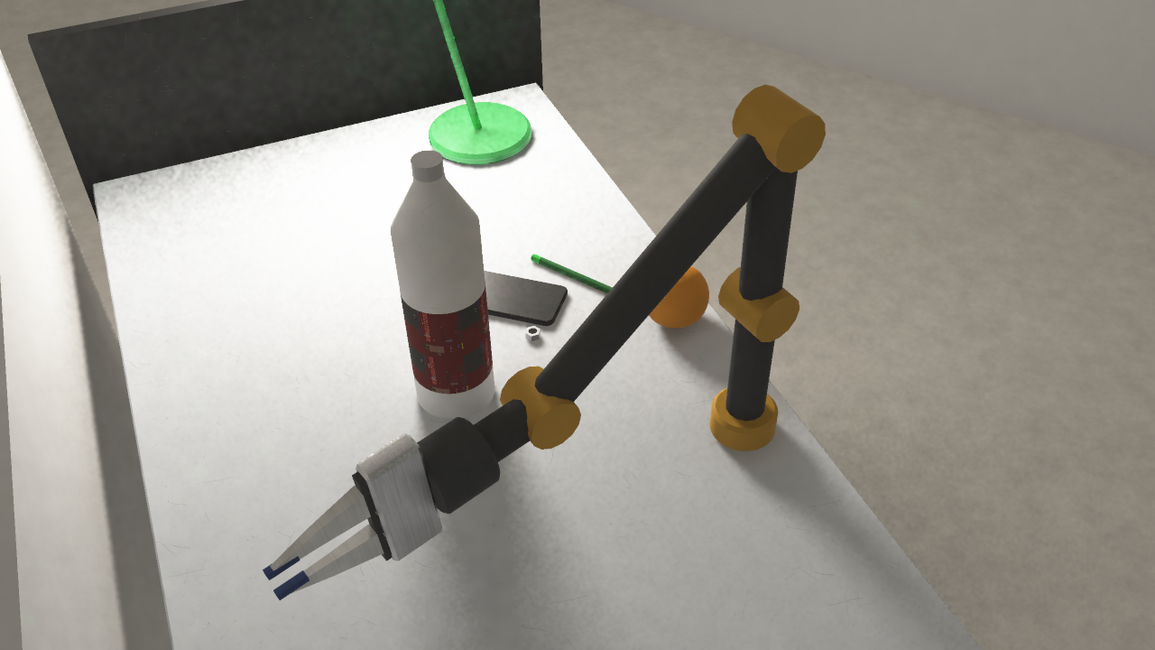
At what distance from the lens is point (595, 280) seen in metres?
1.36

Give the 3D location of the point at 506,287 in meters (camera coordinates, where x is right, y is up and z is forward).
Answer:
(-0.088, 0.046, 1.357)

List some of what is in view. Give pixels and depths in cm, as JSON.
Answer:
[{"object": "bottle", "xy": [443, 292], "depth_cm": 108.4}, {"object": "pen", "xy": [570, 273], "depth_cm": 137.5}]

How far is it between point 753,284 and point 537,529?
12.73 inches

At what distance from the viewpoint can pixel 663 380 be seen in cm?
124.6

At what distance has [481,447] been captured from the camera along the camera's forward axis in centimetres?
96.4

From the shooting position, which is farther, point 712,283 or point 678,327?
point 712,283

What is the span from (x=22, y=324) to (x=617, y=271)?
2.232 ft

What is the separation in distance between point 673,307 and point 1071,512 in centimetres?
142.3

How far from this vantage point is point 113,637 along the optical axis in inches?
39.69

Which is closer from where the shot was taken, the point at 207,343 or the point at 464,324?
the point at 464,324

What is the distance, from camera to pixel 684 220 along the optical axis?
3.102 ft

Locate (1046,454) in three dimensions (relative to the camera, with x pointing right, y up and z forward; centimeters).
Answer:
(102.0, -28.2, 239.0)

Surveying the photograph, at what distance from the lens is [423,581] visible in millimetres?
1052

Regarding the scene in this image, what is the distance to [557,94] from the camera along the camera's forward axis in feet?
11.57

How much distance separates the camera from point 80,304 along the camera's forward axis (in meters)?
1.44

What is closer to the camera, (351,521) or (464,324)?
(351,521)

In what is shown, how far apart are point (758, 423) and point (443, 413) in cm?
34.0
